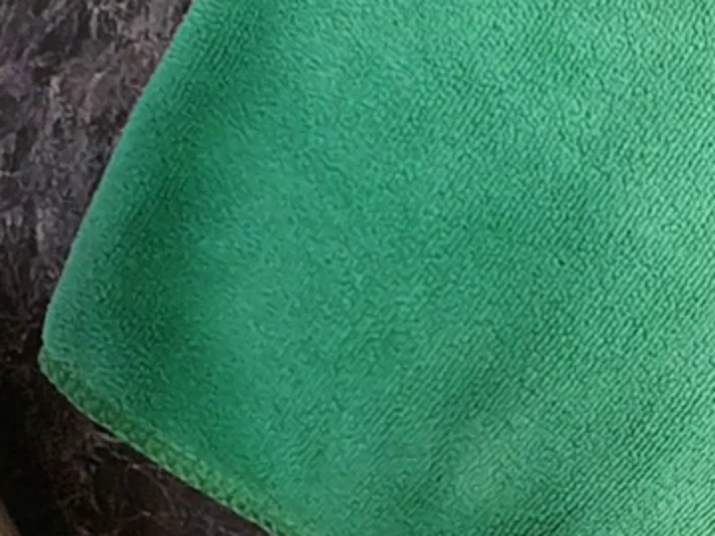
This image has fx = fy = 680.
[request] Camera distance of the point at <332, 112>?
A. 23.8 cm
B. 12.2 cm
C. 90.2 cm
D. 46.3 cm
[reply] B.
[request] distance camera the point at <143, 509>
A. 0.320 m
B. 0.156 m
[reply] B.
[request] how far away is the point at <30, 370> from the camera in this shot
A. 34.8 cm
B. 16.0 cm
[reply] B.
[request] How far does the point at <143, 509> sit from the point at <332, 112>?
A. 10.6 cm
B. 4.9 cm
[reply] A.
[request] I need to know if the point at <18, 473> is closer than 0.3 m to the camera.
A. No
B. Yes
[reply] B.
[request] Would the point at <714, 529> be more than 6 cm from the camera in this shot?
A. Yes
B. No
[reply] A.
